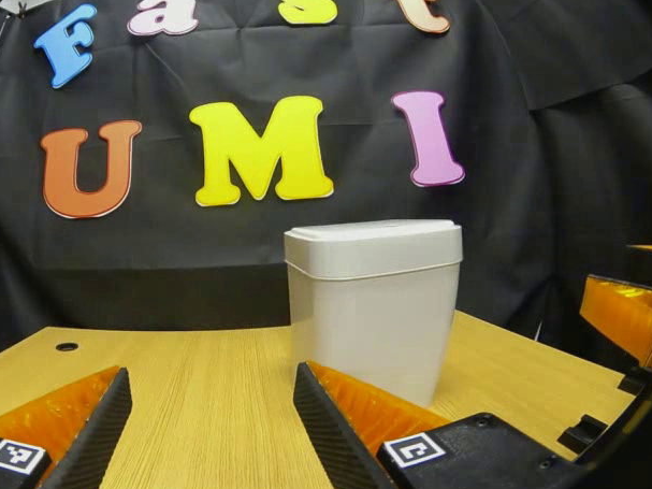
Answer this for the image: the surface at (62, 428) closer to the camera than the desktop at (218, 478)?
yes

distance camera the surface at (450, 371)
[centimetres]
approx. 52.7 centimetres

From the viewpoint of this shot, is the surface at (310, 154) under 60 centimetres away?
no

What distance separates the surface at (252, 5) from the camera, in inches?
approx. 31.9 inches

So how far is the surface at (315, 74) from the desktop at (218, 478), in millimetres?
approx. 1021 millimetres

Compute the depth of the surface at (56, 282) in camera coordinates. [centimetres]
approx. 67.0 centimetres

